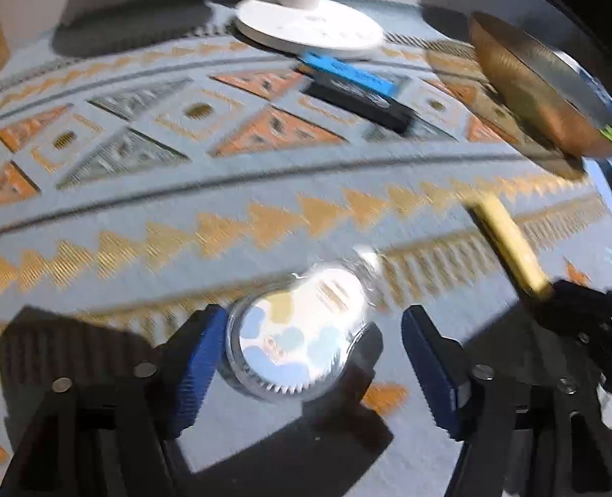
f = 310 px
Question: Estimate the distance between the camera and the spot at (x=355, y=360). Tell me briefly.
Answer: The spot at (x=355, y=360) is at a depth of 12.7 cm.

Question: Estimate the distance between the camera and the spot at (x=300, y=288). Tell me briefly.
Answer: The spot at (x=300, y=288) is at a depth of 12.1 cm.

Question: Estimate the distance between the camera and the spot at (x=78, y=323). Tell me briefly.
Answer: The spot at (x=78, y=323) is at a depth of 10.9 cm.

Question: Estimate the distance between the camera and the spot at (x=353, y=429). Tell me briefly.
Answer: The spot at (x=353, y=429) is at a depth of 11.2 cm.

Question: Estimate the distance between the camera and the spot at (x=533, y=131). Tell me briefly.
Answer: The spot at (x=533, y=131) is at a depth of 26.8 cm.

Question: Estimate the distance between the camera and the spot at (x=206, y=484). Tell me briefly.
Answer: The spot at (x=206, y=484) is at a depth of 9.1 cm.

